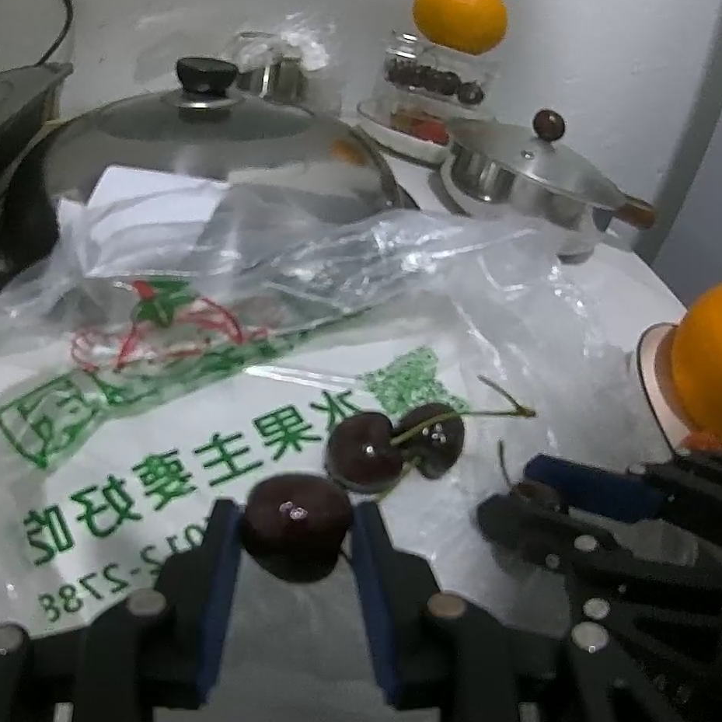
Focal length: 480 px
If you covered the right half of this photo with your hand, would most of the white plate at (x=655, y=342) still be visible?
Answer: no
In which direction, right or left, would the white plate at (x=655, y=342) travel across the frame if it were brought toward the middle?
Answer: left
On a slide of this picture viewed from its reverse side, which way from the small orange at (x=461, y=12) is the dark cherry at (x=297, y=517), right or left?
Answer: right
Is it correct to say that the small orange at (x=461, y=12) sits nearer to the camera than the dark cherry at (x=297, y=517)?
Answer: no
